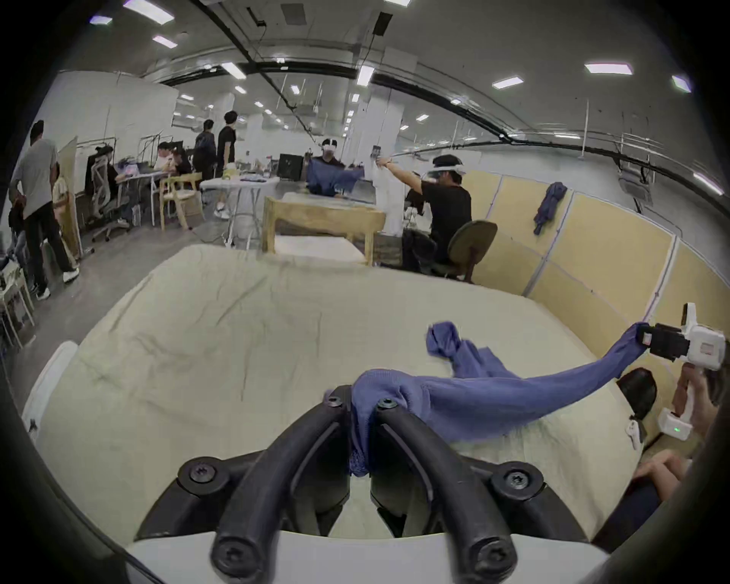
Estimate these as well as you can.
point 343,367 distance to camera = 431 millimeters
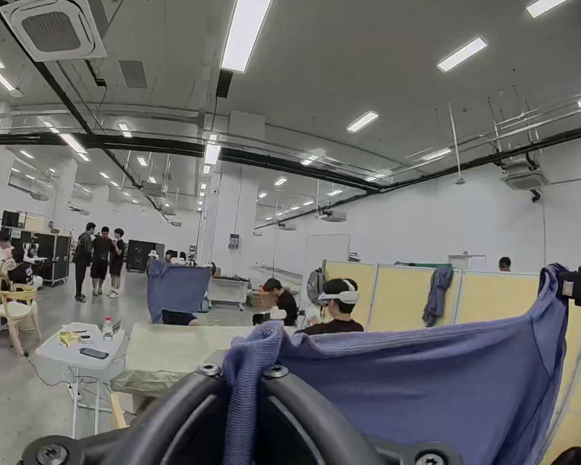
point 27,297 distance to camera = 1704 millimeters
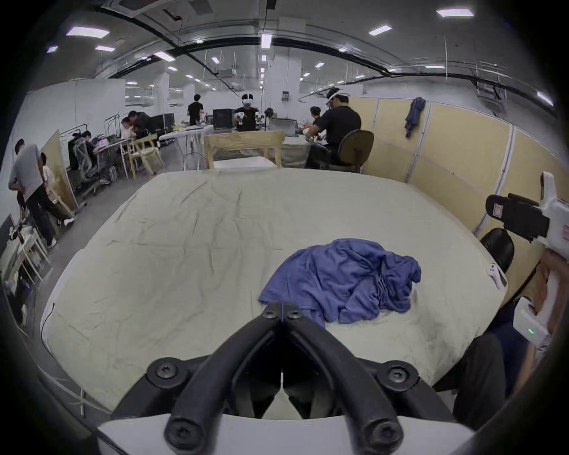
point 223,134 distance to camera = 816 millimeters
